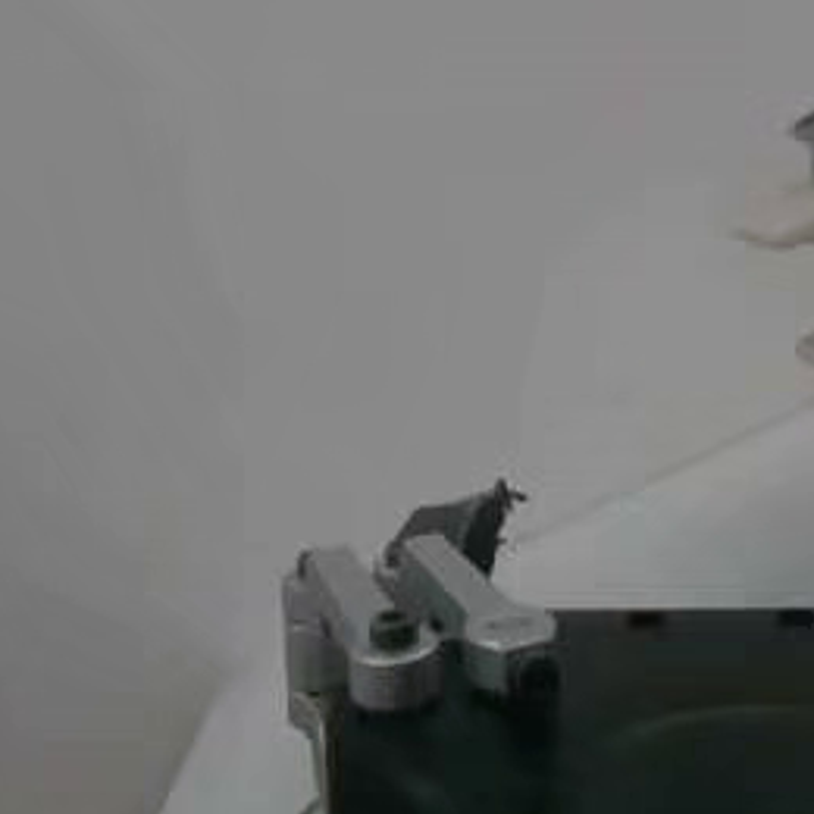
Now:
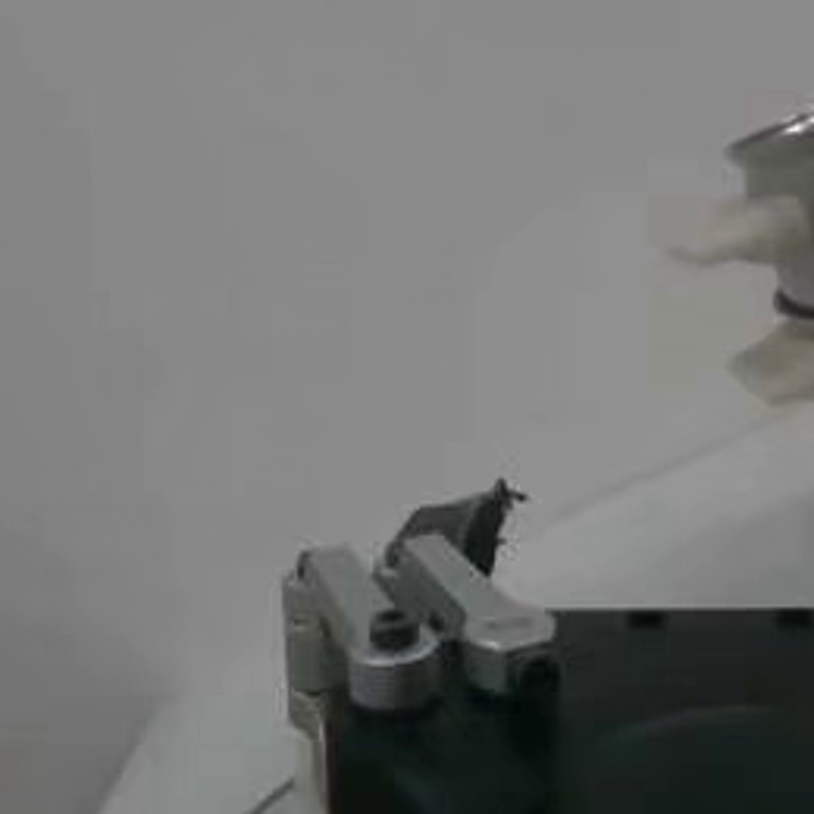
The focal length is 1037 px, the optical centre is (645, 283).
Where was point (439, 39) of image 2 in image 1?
[488, 25]
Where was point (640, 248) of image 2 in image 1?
[691, 233]
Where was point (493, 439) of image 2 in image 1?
[547, 427]
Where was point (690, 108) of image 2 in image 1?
[740, 89]
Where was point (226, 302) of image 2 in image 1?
[281, 293]
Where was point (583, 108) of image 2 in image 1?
[633, 92]
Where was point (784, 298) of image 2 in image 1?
out of view
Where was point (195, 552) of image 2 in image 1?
[255, 542]
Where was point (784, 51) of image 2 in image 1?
out of view
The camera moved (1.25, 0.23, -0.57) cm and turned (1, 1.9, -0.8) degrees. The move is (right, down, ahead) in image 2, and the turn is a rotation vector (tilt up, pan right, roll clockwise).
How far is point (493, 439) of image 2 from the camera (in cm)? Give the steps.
Match in image 1: (547, 427)
Lens distortion: small
Without the rotation = (547, 427) rotated by (-1, -1.9, 0.8) degrees = (510, 444)
Shift in x = 510 - 493 = 17 px
Pixels from centre = 510 - 645 = -135 px
Depth = (focal length * move right - pixels from centre * move ahead) / shift = (1037 * 1.25 - (-135) * (-0.57)) / 17 = (1296.25 - 76.95) / 17 = 1219.3 / 17 = 71.7 cm
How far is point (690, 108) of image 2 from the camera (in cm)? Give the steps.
Match in image 1: (740, 89)
Lens distortion: small
Without the rotation = (740, 89) rotated by (-1, -1.9, 0.8) degrees = (708, 109)
Shift in x = 708 - 690 = 18 px
Pixels from centre = 708 - 645 = 63 px
Depth = (focal length * move right - pixels from centre * move ahead) / shift = (1037 * 1.25 - 63 * (-0.57)) / 18 = (1296.25 - (-35.91)) / 18 = 1332.16 / 18 = 74.0 cm
